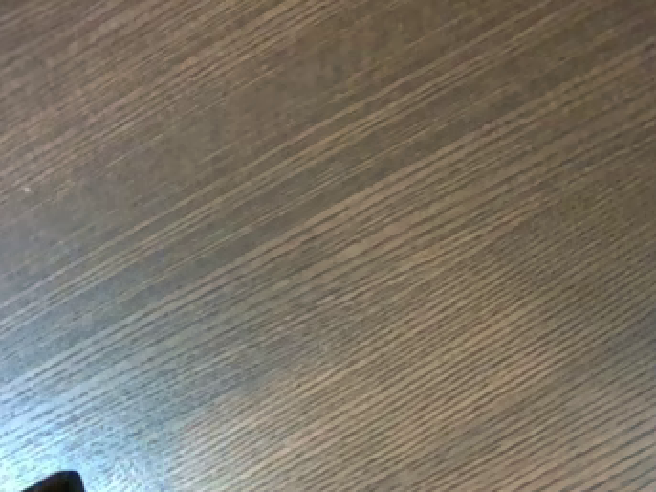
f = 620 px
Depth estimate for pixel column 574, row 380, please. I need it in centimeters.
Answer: 19.9 centimeters
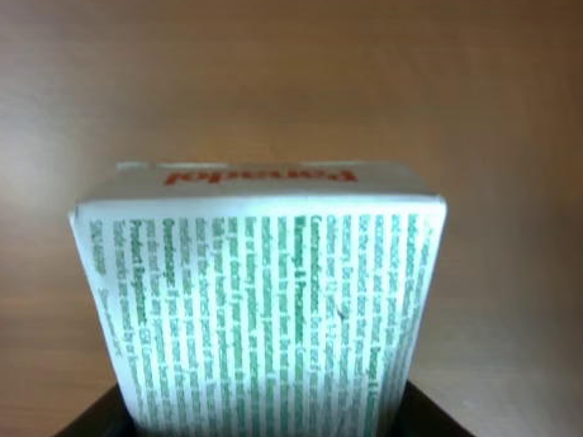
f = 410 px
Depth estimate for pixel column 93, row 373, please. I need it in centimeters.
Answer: 23.0 centimeters
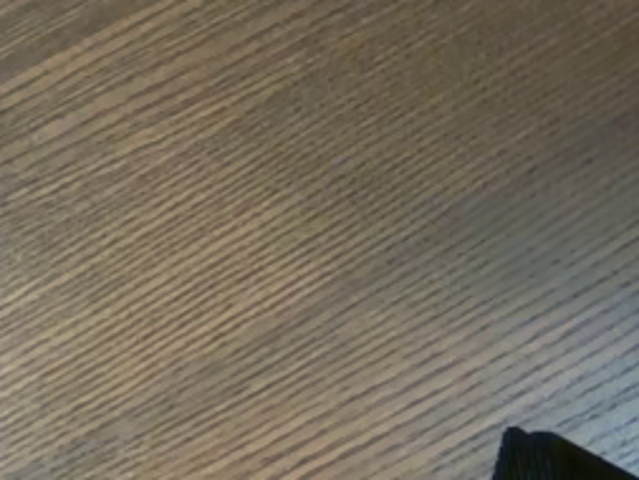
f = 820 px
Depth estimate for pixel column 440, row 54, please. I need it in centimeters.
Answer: 22.1 centimeters
